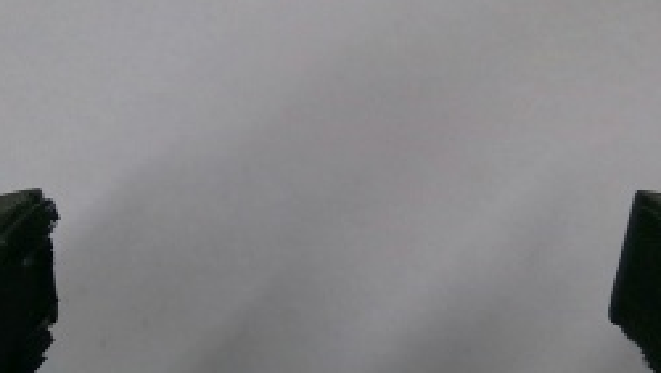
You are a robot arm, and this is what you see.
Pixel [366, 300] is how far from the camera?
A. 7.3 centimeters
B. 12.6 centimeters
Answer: B.
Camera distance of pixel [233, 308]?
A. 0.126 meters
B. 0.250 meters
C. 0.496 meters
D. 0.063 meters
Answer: A.
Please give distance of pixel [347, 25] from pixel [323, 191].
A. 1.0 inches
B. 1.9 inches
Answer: B.
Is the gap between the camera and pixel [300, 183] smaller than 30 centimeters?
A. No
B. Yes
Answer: B.
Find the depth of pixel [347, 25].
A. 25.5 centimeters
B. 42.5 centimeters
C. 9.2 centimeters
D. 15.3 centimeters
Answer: D.
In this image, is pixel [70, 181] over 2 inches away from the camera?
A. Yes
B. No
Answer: A.
